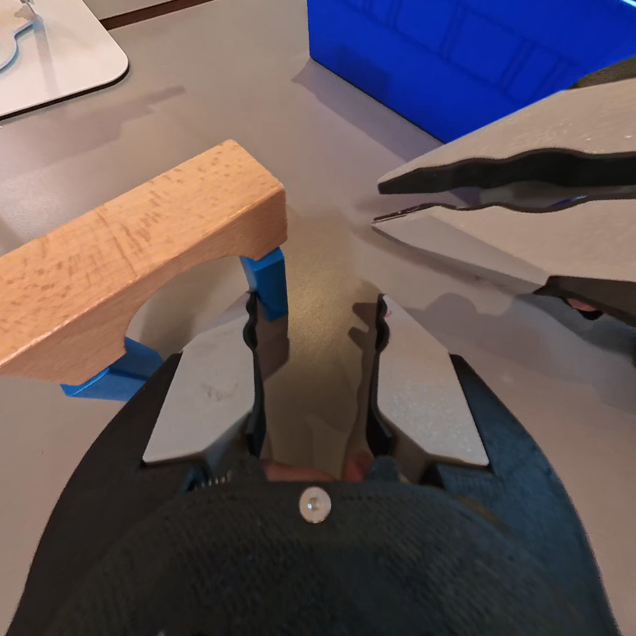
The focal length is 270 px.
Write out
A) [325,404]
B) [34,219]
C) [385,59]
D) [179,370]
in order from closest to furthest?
[179,370] < [325,404] < [34,219] < [385,59]

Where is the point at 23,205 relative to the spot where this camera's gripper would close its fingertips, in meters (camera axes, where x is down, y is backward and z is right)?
(-0.062, -0.028, -0.199)

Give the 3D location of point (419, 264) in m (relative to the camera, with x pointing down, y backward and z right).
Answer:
(-0.038, -0.188, 0.071)

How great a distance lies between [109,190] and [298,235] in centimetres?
13.9

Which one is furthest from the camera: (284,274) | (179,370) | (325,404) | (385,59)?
(385,59)

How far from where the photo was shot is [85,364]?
83 millimetres

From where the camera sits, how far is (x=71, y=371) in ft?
0.265

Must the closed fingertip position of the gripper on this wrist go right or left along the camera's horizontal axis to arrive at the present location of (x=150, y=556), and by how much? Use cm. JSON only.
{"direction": "left", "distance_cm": 2.7}

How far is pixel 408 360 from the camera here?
89mm

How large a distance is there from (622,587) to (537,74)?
0.280 m

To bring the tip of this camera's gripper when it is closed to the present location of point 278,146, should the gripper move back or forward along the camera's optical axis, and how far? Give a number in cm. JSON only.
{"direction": "forward", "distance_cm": 6.5}

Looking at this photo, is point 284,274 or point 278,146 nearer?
point 284,274

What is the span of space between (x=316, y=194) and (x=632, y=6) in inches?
6.86

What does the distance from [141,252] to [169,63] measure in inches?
11.20

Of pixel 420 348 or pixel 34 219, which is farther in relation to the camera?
pixel 34 219

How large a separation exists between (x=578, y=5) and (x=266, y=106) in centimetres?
20.4

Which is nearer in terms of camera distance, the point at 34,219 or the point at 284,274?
the point at 284,274

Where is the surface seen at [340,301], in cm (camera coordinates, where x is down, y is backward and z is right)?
(-1.1, -17.4, 1.5)

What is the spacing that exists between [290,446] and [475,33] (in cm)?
27.1

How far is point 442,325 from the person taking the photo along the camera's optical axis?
173mm

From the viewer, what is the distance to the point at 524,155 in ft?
0.294

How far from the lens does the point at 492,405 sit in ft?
0.241

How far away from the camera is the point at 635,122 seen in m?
0.079

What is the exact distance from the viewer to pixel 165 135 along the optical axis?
8.38 inches

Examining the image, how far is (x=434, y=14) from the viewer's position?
17.3 centimetres

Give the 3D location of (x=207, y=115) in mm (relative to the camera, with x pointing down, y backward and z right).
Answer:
(-170, -224, -93)

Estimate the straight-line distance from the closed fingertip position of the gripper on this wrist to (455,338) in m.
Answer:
0.094
